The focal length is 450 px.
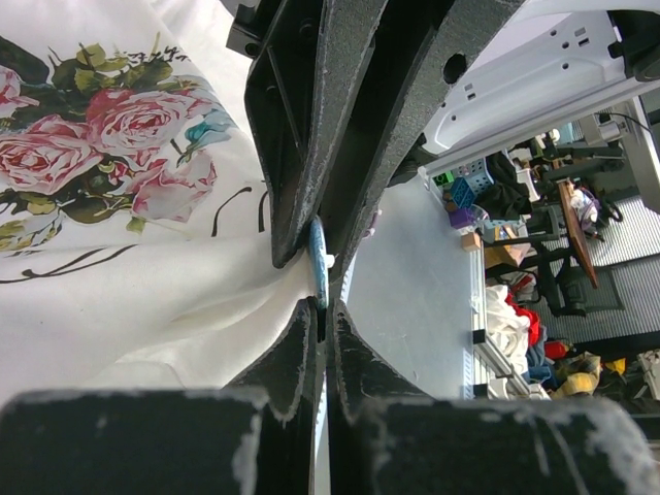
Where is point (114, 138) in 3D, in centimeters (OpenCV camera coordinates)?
(-16.0, -8.1, 32.8)

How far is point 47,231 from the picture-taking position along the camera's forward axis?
27.6 cm

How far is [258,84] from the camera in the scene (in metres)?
0.174

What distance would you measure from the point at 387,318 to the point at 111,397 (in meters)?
0.594

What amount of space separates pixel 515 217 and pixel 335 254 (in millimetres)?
1000

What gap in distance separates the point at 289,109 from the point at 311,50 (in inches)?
1.04

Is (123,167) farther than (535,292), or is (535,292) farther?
(535,292)

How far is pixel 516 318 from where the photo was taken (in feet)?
4.053

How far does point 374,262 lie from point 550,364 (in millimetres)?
1086

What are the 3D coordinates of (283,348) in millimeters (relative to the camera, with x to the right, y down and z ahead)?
(-10, 22, 98)

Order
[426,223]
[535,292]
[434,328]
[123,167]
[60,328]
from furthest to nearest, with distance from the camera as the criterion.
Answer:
[535,292] > [426,223] > [434,328] > [123,167] > [60,328]

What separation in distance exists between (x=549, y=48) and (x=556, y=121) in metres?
0.296

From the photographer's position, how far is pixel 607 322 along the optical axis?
12.642 feet

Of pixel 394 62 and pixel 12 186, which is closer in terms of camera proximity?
pixel 394 62

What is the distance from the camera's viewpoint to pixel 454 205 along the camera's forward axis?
37.46 inches

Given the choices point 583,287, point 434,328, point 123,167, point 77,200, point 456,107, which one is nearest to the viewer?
point 77,200

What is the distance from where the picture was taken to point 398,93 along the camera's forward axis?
138 millimetres

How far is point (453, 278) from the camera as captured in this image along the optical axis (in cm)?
86.6

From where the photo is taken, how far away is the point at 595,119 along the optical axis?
3.283 ft

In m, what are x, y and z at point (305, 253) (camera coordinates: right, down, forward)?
(-0.009, 0.002, 0.156)

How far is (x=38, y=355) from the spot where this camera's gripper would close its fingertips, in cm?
19.0

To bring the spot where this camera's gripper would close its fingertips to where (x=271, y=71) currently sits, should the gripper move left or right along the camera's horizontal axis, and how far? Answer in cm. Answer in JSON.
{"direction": "left", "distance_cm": 2.0}

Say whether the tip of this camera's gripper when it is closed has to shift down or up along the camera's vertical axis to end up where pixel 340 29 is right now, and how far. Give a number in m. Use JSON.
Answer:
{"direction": "up", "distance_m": 0.081}

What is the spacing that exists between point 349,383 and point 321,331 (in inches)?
1.58

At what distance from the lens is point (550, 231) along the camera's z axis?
3.289 meters

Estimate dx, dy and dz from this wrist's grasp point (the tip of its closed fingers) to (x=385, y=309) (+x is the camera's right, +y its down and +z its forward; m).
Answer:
(0.079, 0.067, 0.468)

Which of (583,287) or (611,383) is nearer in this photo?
(583,287)
